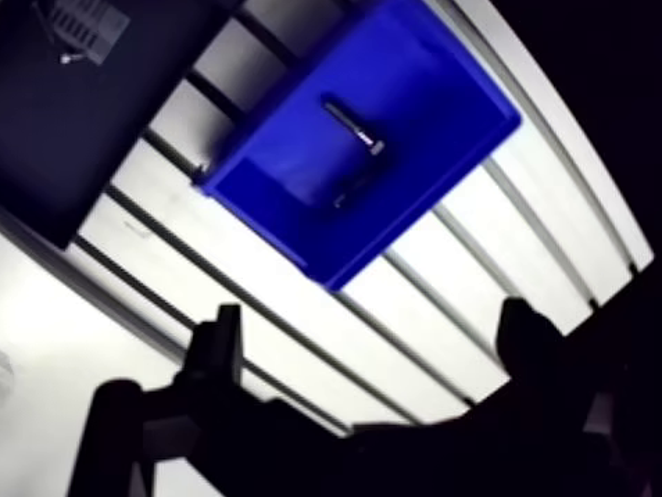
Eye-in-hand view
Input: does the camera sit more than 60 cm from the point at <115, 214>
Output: No
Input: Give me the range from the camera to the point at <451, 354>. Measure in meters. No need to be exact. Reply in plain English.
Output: In camera coordinates, the point at <451, 354> has a depth of 0.45 m.
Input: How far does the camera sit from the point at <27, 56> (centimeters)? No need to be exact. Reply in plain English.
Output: Relative to the camera, the point at <27, 56> sits at a depth of 29 cm.
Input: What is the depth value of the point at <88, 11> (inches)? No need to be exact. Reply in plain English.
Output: Measured from the camera, the point at <88, 11> is 11 in away.
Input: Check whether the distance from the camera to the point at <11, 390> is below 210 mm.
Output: No
